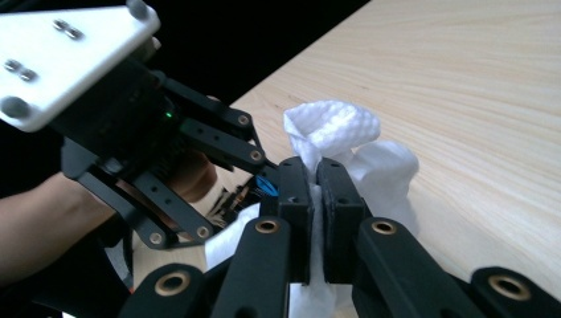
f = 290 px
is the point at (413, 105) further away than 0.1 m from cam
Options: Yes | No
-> Yes
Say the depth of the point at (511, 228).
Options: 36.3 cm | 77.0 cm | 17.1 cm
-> 17.1 cm
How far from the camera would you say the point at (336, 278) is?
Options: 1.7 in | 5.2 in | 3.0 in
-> 3.0 in
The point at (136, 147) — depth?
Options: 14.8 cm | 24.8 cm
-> 14.8 cm
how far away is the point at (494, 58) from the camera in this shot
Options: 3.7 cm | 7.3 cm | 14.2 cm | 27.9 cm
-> 27.9 cm
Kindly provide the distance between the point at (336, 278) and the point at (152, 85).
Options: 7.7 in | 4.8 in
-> 4.8 in
